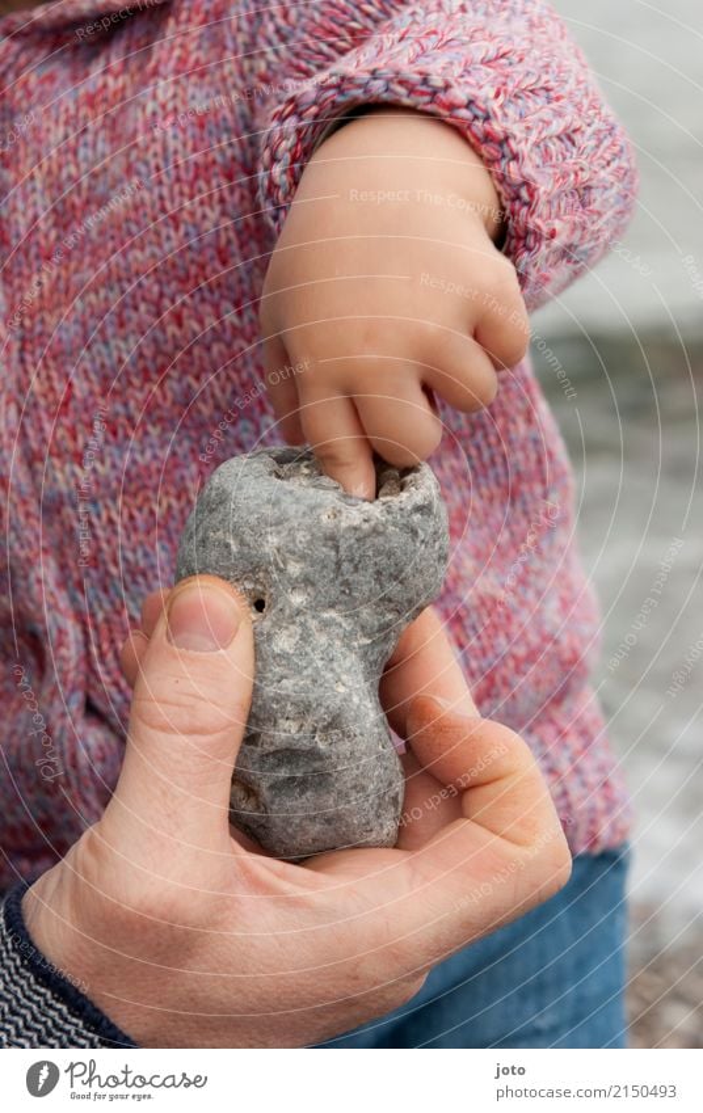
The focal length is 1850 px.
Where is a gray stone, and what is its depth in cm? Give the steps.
Pixel: (318, 637)
Endpoints: (310, 452), (321, 850)
Size in the image = √((321 − 310)² + (850 − 452)²) = 398 px
Physical size ≈ 9.2 cm
Depth = focal length × physical size / size in the image = 1850 × 9.2 / 398 = 42.8 cm
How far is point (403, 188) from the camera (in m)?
0.432
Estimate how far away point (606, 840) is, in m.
0.543
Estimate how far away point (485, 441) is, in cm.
52.5
